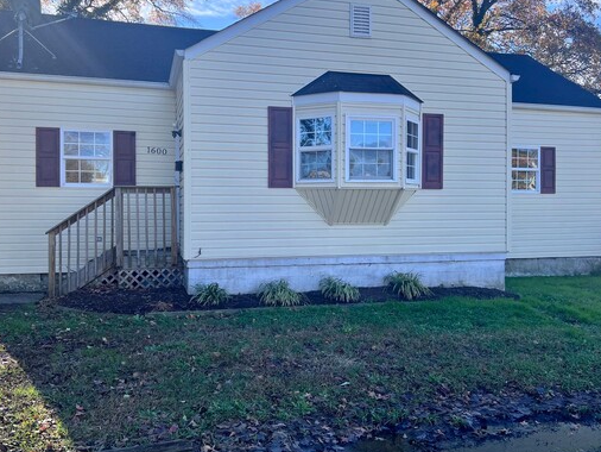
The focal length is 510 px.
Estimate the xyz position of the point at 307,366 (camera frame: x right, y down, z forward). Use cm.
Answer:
(7, 146, 534)

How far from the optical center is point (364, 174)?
28.0 ft

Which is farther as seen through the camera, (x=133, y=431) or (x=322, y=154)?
(x=322, y=154)

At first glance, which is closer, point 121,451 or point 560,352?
point 121,451

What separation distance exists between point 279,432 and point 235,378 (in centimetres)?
111

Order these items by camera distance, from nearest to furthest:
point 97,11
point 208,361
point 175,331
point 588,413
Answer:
point 588,413 → point 208,361 → point 175,331 → point 97,11

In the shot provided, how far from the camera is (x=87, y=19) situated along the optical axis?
1238cm

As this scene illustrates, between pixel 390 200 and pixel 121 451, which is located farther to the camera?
pixel 390 200

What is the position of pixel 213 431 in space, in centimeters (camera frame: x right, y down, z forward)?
(-66, 154, 389)

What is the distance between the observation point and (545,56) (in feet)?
72.1

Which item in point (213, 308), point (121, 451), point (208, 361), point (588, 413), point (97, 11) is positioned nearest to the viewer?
point (121, 451)

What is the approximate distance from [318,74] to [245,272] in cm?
371

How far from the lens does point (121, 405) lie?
14.0 ft

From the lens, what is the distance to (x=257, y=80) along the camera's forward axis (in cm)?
862

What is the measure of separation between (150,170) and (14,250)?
2906 millimetres

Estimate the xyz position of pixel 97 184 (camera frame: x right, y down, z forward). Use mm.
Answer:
(-3994, -813, 9969)

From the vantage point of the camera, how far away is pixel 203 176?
27.8 feet

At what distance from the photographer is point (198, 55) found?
8.32 m

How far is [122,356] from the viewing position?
5586mm

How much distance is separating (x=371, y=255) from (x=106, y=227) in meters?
5.13

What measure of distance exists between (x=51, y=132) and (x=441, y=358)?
808 centimetres

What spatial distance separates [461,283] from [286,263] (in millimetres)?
3489

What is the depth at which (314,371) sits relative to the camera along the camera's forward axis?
519 centimetres
